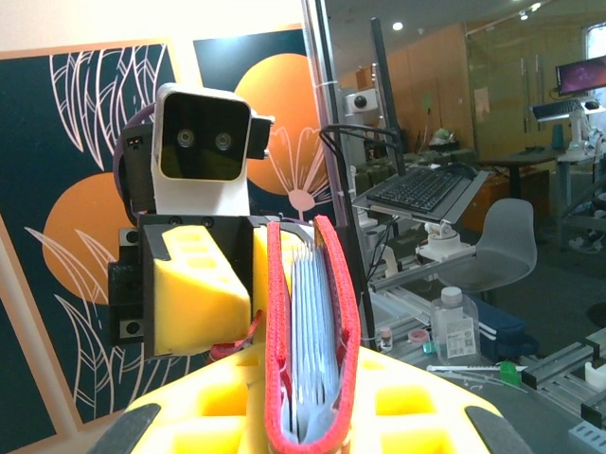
[request] How much distance separates the camera from the spot at pixel (522, 301), in meters? Leave out the unit.
[reply] 2.436
[request] Along the viewing direction, how far away is the spot at pixel (90, 285), in meters? Leave out the unit.
[reply] 0.635
[request] how far away is the card holder @ (308, 322) from the camera in this shot
Measure in meters. Leave out the unit.
[reply] 0.078
[request] I'd like to know the distance between the card holder @ (308, 322) and the spot at pixel (591, 23). Measure in meters. Leave out the unit.
[reply] 4.646
[request] Say how far the spot at pixel (240, 195) is from the spot at pixel (522, 301). Measure in meters. Leave out the unit.
[reply] 2.719
[request] I want the one farther from the camera, the spot at pixel (487, 266) or the spot at pixel (569, 138).
[reply] spot at pixel (569, 138)
[request] Is the spot at pixel (591, 23) nearer the camera than the spot at pixel (584, 378), or is it the reverse?
[reply] spot at pixel (584, 378)
[request] What is the distance between the camera and the spot at pixel (240, 195), in meters? Leave out the unit.
[reply] 0.211
